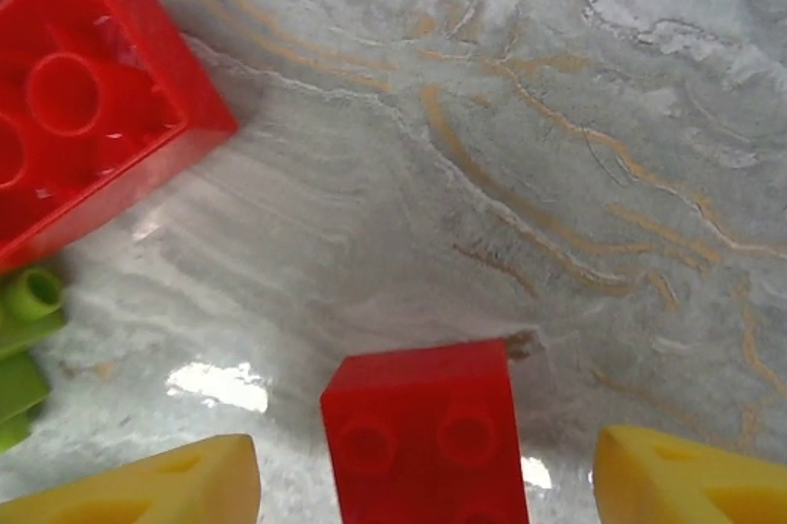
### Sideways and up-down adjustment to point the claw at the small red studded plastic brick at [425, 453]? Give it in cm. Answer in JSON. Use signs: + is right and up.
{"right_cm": 0.0, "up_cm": 0.6}

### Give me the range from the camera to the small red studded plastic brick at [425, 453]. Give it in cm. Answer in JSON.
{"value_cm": 8.7}

